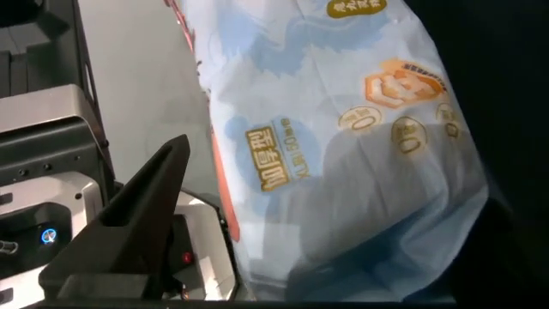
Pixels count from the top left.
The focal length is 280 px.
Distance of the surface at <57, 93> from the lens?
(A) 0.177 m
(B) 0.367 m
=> B
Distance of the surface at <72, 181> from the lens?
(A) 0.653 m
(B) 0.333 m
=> B
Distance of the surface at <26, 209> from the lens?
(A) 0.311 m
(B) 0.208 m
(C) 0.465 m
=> A
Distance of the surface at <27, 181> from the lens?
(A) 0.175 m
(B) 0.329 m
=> B
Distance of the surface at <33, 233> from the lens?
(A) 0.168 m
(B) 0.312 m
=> B
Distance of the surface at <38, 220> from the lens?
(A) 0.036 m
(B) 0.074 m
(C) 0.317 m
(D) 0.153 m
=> C
